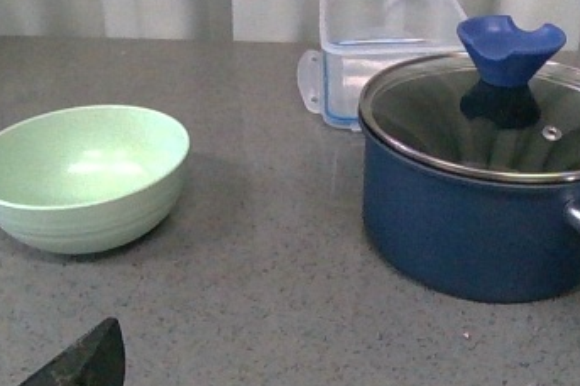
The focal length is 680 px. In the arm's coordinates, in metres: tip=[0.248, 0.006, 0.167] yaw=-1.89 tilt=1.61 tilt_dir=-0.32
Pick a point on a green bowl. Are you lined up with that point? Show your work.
Green bowl: pixel (80, 176)
Going straight down, the gripper lands: below the image
Gap right in the image: about -0.193 m
Gap up in the image: about 0.353 m
Image right, in the arm's axes = (cos(yaw), sin(yaw)) = (cos(-1.89), sin(-1.89)) = (-0.314, -0.949)
Image up, in the arm's axes = (-sin(yaw), cos(yaw)) = (0.949, -0.314)
Move = gap right * image right + gap up * image up = -0.193 * (-0.314, -0.949) + 0.353 * (0.949, -0.314) = (0.396, 0.072) m
Target = tip + move = (0.248, 0.006) + (0.396, 0.072) = (0.644, 0.078) m
Distance to move = sqrt(0.396^2 + 0.072^2) = 0.402 m
Lined up (within 0.02 m)? 0.402 >= 0.02, so no
